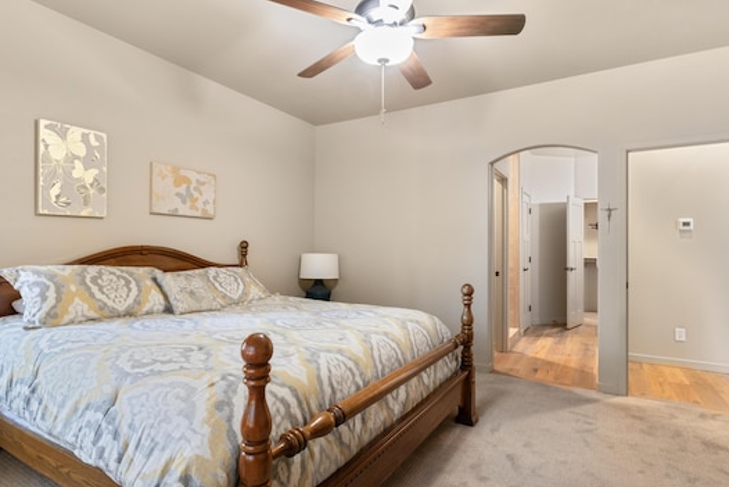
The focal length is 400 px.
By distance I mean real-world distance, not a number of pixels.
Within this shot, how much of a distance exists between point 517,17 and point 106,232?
9.34 ft

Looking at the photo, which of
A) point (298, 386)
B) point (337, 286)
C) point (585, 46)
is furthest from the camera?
point (337, 286)

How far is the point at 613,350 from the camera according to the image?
3.28m

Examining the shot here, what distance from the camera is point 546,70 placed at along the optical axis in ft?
10.8

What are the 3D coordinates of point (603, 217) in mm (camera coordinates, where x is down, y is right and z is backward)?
(-216, 1951, -3318)

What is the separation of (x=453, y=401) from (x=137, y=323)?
1894mm

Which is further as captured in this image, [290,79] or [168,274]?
[290,79]

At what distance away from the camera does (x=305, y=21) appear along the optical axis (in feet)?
8.46

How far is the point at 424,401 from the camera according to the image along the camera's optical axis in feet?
7.15

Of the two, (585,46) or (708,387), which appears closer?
(585,46)

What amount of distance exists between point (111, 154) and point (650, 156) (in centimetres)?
496

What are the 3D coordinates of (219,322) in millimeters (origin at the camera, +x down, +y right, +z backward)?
(448, -824, -2293)

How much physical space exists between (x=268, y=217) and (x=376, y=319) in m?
2.25

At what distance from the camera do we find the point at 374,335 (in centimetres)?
203

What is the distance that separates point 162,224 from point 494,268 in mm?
3030

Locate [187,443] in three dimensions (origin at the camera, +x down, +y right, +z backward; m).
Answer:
(0.54, -0.48, -1.09)

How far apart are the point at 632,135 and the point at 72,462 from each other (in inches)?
158

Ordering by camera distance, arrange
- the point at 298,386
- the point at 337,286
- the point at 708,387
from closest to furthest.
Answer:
the point at 298,386
the point at 708,387
the point at 337,286

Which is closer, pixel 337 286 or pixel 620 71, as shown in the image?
pixel 620 71

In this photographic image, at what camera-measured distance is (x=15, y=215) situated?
7.78 ft

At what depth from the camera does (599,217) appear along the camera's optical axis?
3.36 m

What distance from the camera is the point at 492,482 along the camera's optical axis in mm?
2021

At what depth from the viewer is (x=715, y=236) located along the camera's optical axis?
12.9 feet
